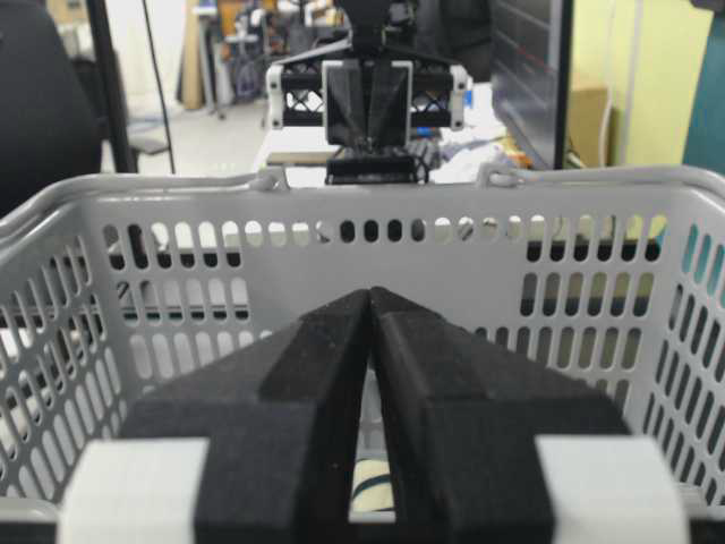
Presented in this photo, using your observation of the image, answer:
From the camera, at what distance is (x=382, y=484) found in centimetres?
35.2

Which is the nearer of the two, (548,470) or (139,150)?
(548,470)

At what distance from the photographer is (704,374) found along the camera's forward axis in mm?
425

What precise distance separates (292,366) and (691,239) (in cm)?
41.7

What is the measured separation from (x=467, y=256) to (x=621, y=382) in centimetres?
14.9

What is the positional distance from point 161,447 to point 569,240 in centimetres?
41.5

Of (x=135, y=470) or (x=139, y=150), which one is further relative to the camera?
(x=139, y=150)

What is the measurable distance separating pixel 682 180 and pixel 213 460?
430 millimetres

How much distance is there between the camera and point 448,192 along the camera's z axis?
17.66 inches

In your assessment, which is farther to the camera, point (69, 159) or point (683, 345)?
point (69, 159)

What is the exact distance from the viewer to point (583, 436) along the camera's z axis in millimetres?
79

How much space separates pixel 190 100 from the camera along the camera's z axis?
120.31 inches

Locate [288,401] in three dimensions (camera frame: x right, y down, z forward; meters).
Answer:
(-0.008, 0.014, 0.087)

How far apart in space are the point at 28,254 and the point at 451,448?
362mm

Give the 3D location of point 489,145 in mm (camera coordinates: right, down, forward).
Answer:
(206, -214, 1154)

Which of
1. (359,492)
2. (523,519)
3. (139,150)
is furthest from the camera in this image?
(139,150)

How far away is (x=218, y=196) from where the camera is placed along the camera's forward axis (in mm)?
445

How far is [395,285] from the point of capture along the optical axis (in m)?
0.47

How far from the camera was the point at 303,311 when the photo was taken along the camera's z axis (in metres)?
0.48

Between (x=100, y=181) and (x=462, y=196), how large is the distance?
22.2 centimetres

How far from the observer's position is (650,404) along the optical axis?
505 millimetres

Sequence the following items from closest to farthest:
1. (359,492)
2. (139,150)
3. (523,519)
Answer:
(523,519) → (359,492) → (139,150)

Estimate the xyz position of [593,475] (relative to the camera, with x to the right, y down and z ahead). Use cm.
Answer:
(2.4, 2.0, 7.6)
